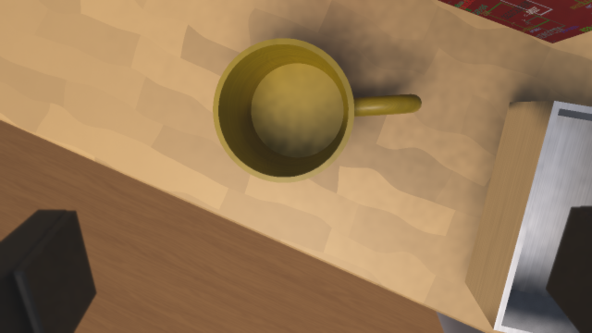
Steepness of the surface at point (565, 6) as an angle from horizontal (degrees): 90
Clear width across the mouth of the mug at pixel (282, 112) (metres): 0.067
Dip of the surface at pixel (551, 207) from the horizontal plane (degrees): 0
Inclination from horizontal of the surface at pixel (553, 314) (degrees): 90
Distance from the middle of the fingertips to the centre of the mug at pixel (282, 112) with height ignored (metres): 0.044
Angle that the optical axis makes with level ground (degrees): 79
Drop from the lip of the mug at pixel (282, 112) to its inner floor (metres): 0.054
